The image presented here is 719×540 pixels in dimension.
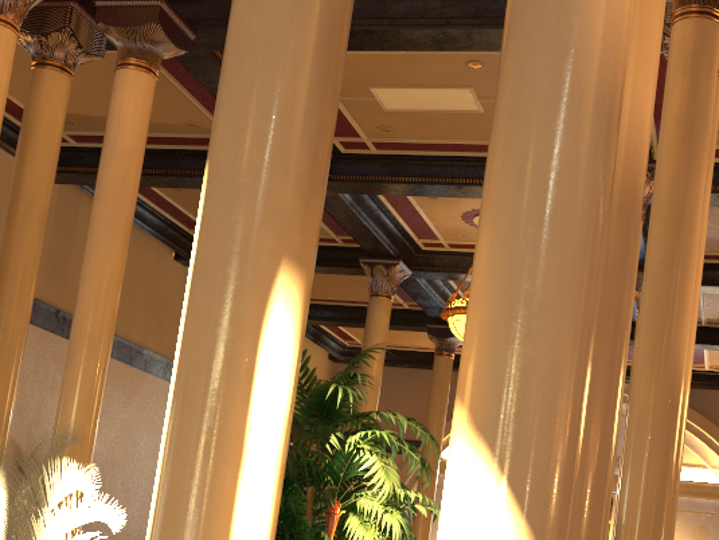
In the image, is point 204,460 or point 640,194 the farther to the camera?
point 640,194

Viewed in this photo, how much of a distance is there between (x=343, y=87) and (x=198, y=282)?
9.33 m

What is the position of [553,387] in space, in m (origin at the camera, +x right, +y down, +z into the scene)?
(0.49, 0.29, 2.91)

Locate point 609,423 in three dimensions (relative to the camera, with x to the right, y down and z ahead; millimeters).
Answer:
(820, 496, 3727)

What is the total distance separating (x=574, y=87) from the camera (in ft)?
10.2

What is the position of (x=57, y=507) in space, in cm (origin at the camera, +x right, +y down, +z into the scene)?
(-229, 183, 900)

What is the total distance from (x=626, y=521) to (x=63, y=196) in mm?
10858

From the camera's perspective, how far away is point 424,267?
58.3 feet

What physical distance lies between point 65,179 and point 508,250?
13460 millimetres

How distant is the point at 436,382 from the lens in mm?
20918

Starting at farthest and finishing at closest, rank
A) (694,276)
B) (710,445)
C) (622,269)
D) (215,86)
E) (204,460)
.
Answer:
(710,445)
(215,86)
(694,276)
(622,269)
(204,460)

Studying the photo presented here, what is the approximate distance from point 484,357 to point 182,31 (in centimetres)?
832

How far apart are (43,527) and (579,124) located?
23.4 ft

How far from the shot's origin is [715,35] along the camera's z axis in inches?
321

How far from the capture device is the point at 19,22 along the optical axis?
33.3ft

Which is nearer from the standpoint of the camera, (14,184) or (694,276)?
(694,276)

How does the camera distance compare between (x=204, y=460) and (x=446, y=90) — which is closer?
(x=204, y=460)

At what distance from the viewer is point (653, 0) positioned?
13.4 feet

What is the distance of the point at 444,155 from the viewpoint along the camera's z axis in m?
13.8

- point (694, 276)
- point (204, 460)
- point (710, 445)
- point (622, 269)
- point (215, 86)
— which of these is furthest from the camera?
point (710, 445)

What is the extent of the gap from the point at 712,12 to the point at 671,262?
5.85 feet

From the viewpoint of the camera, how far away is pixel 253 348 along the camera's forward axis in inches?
126

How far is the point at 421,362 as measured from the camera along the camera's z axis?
25337 millimetres
